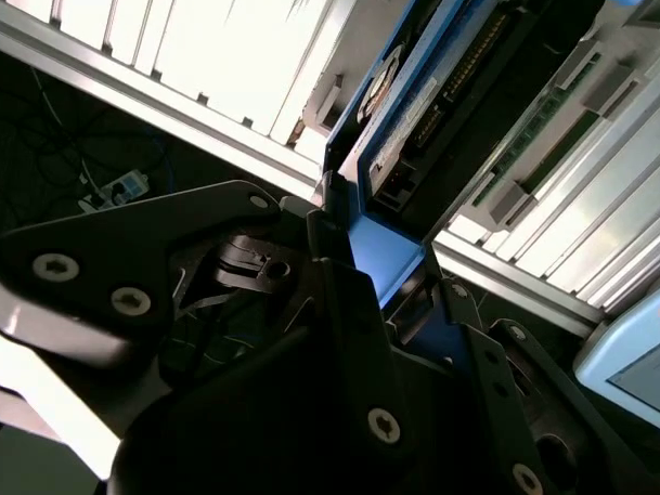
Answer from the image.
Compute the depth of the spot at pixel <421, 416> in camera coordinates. About 80 mm
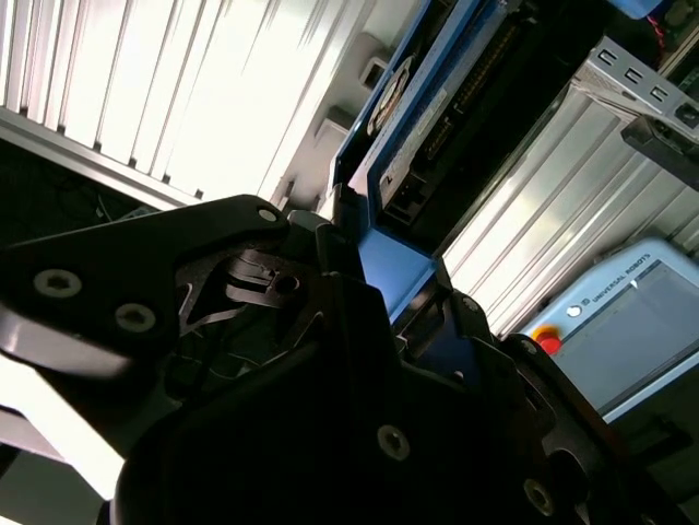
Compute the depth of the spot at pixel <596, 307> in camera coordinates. About 529 mm
